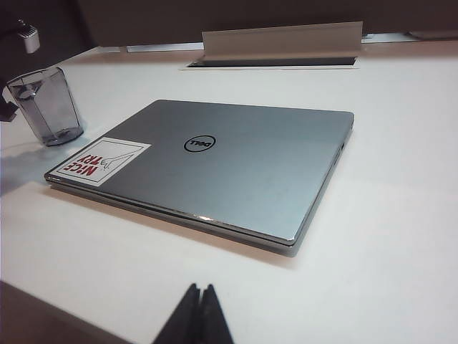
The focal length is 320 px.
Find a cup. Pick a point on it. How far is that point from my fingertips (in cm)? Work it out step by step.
Where the fingertips would meet: at (202, 297), depth ≈ 9.6 cm
Cup: at (46, 107), depth ≈ 49.2 cm
Ahead = object depth - fingertip depth = 49.2 - 9.6 = 39.6 cm
Right of the fingertips ≈ -27.1 cm
Down from the fingertips ≈ -13.2 cm
Total distance = sqrt(ahead^2 + right^2 + down^2) = sqrt(39.6^2 + (-27.1)^2 + (-13.2)^2) = 49.8 cm
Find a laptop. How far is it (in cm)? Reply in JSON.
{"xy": [229, 165], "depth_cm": 35.4}
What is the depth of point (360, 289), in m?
0.232
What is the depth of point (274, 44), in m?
0.726
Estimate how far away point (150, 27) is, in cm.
89.2
